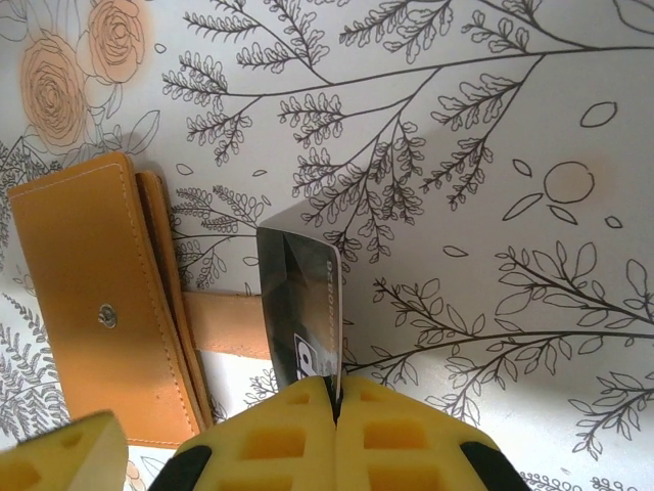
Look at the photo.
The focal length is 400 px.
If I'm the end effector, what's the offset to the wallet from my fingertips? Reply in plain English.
To bring the fingertips to the wallet, the gripper must move 3.1 inches left, 0.9 inches up and 2.1 inches forward.

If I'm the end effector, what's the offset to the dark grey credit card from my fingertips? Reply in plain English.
To bring the fingertips to the dark grey credit card, the gripper must move 0.3 inches left, 0.9 inches up and 0.7 inches forward.

